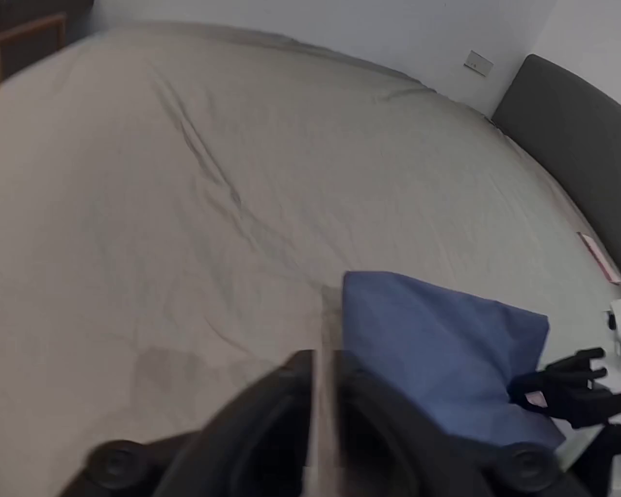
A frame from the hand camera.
Of the point at (127,98) and the point at (124,361), which lies nearer to the camera?
=> the point at (124,361)
Depth to the point at (460,51), please. (Unit: centimeters)
=> ~102.8 cm
Could you check if the point at (222,208) is closer to the camera than 40 cm? Yes or no?
=> yes
distance from camera to the point at (553,106), in centimeters?
=> ~85.0 cm
How far is the point at (222,208) located from the point at (127,98), in centimeters?
=> ~31.6 cm
Tell me the distance from the viewpoint to the point at (140,310). (Unit: centimeters)
=> ~17.8 cm
